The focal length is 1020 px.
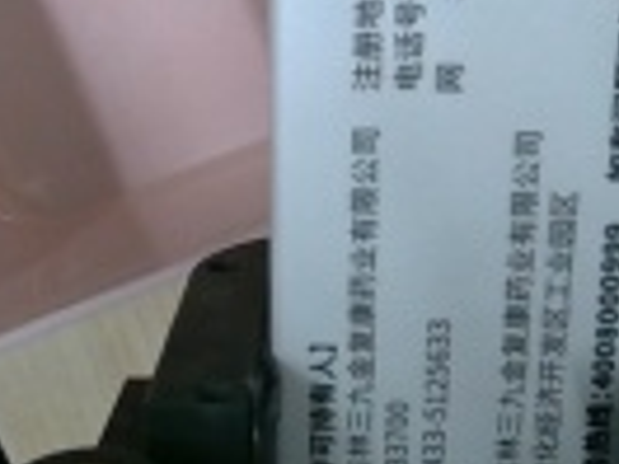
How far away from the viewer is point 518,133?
6.5 centimetres

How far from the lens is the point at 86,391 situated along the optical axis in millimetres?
329

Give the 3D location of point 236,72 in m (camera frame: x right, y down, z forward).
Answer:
(-0.022, -0.048, 0.311)

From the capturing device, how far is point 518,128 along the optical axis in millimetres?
65

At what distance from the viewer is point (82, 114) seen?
1.024 feet

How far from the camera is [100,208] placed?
0.312 metres

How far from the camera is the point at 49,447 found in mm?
332

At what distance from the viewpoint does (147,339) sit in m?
0.328

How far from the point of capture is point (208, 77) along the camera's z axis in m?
0.311

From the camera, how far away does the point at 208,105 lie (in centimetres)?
31.3
